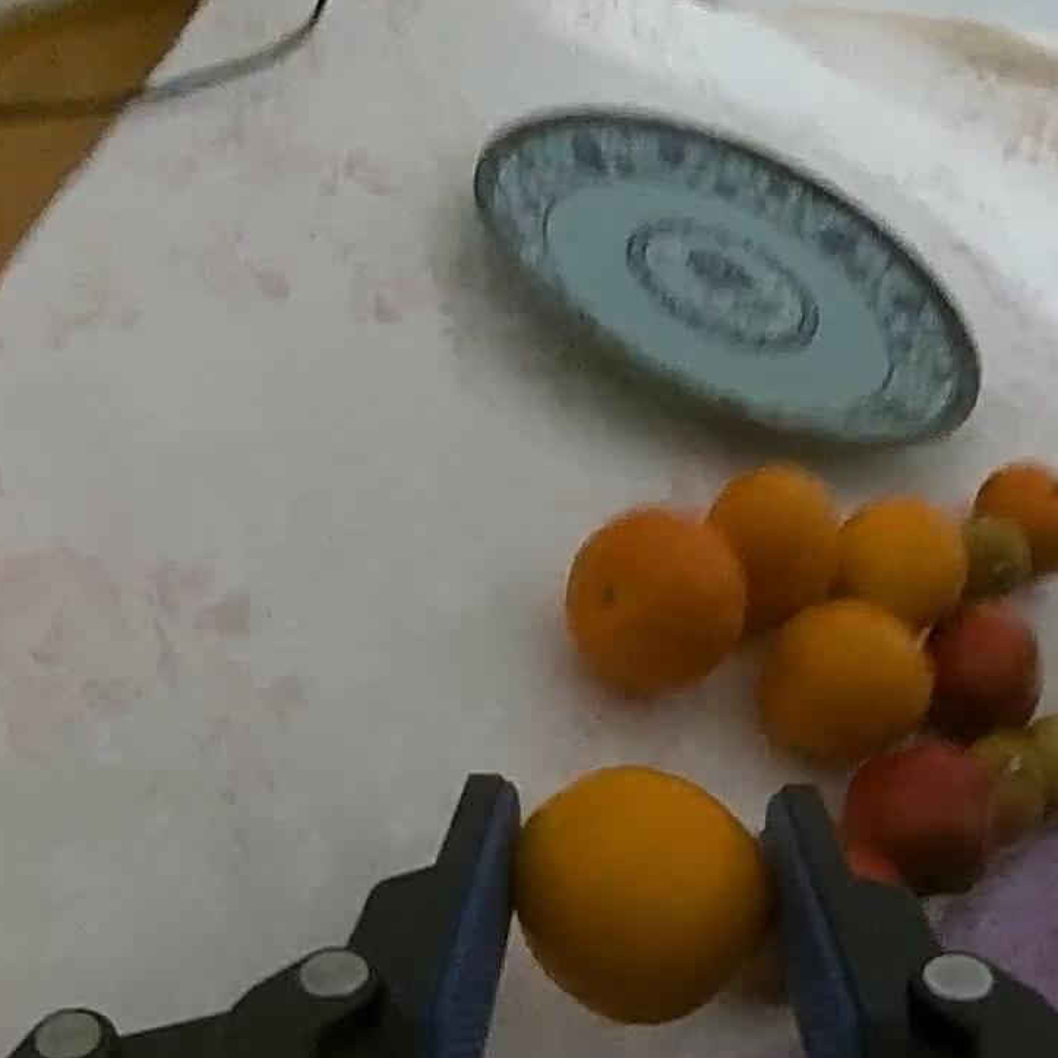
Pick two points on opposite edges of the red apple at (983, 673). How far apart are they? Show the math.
True size ≈ 3.0 cm
Edge pixels: (982, 604), (985, 735)
Size in pixels = sqrt((985 - 982)^2 + (735 - 604)^2) = 131 px
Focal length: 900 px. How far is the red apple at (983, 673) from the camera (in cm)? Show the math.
Distance = focal length * true size / size in pixels = 900 * 3.0 / 131 = 20.6 cm
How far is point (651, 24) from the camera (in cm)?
40.8
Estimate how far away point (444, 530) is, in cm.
18.6
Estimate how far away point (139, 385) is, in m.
0.18
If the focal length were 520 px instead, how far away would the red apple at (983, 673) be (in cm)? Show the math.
Distance = focal length * true size / size in pixels = 520 * 3.0 / 131 = 11.9 cm
